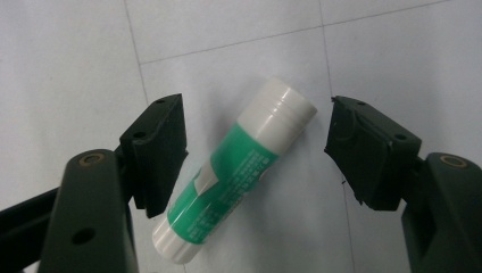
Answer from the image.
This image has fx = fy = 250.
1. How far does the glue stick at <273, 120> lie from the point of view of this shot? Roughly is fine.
Maybe 102 mm.
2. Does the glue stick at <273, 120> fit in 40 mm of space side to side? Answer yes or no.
Yes
